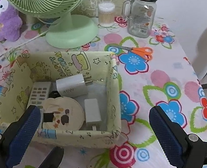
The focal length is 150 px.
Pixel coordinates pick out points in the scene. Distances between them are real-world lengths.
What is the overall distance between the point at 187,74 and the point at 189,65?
0.041 meters

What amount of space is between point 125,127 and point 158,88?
127mm

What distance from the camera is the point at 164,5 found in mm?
481

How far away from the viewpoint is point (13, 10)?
364 mm

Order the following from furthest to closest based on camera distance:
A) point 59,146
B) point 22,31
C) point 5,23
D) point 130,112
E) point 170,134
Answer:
point 22,31, point 5,23, point 130,112, point 59,146, point 170,134

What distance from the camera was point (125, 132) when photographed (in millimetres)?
272

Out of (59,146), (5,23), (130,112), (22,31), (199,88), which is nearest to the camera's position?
(59,146)

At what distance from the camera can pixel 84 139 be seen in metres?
0.179

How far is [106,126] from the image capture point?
0.273m

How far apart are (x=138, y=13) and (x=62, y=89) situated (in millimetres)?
289

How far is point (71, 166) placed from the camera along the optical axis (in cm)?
23.2

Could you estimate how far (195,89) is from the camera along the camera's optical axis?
32.4 centimetres

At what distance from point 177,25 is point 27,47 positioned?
0.628 m

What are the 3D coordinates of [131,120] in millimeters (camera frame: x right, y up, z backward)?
(58, -76, -286)

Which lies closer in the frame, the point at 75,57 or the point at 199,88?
the point at 75,57

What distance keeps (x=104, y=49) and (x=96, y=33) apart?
75 mm

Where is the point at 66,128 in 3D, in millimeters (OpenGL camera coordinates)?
(-65, -80, -243)

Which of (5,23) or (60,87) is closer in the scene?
(60,87)

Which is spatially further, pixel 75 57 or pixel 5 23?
pixel 5 23

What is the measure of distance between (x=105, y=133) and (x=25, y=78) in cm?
20.6

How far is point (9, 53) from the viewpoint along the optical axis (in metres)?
0.395

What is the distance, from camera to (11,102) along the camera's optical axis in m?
0.224

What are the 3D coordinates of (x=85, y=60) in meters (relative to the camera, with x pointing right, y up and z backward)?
(-0.034, 0.043, -0.269)
